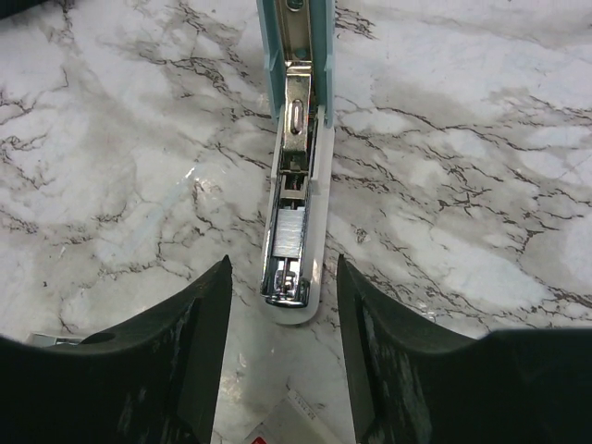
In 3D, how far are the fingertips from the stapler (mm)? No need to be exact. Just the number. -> 97
